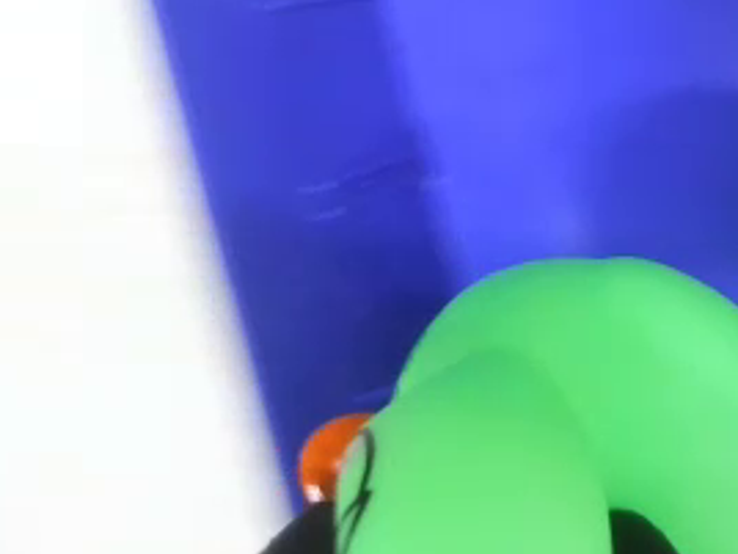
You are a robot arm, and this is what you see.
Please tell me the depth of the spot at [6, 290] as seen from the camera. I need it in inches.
11.2 in.
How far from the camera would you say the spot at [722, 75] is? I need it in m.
The depth is 0.158 m.
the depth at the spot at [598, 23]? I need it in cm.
It's about 16.9 cm away.
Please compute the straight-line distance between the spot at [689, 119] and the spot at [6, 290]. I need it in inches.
About 8.1 in apart.
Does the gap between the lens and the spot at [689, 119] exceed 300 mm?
No
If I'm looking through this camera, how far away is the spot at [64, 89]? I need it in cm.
Maybe 26.1 cm.
